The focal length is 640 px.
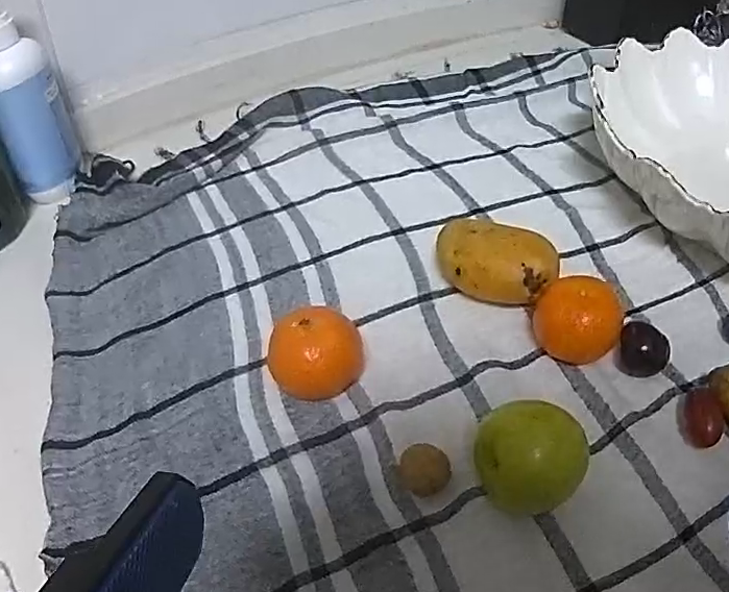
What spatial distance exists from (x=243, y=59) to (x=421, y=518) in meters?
0.436

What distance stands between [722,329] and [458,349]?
0.482 ft

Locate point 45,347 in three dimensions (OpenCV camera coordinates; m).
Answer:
(-0.206, 0.032, 0.375)

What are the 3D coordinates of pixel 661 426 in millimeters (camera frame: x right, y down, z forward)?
(141, 64, 280)

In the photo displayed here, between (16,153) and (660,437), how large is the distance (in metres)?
0.492

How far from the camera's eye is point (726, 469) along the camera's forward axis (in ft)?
0.843

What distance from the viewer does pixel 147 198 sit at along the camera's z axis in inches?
17.75

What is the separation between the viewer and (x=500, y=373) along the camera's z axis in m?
0.317

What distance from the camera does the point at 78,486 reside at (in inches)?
11.57

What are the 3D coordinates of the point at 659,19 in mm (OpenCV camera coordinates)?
(289, -283, 555)

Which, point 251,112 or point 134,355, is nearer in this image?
point 134,355

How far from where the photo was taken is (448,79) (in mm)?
538

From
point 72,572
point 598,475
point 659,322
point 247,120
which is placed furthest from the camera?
point 247,120

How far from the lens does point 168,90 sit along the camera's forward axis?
535 mm

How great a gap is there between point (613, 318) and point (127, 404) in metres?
0.259

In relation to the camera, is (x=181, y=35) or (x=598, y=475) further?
(x=181, y=35)

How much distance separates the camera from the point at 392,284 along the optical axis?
1.227 feet

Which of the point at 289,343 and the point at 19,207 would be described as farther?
the point at 19,207

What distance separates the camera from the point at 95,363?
1.157ft

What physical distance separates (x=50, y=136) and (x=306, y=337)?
0.308 m

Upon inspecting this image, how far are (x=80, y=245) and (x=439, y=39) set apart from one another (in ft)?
1.294

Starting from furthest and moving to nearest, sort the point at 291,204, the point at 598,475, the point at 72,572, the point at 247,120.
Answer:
1. the point at 247,120
2. the point at 291,204
3. the point at 598,475
4. the point at 72,572

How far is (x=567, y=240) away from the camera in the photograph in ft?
1.258
